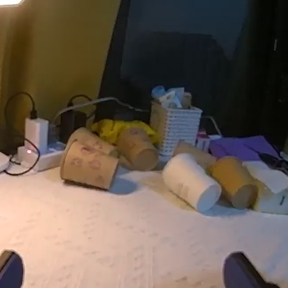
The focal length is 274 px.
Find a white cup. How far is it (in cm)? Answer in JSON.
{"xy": [190, 181], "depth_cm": 43.1}
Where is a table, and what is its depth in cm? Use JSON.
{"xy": [79, 251], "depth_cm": 30.6}
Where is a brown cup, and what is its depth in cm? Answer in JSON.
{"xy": [90, 164], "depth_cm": 42.7}
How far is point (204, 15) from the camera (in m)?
0.77
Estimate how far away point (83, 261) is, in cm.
29.2
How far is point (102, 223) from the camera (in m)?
0.37
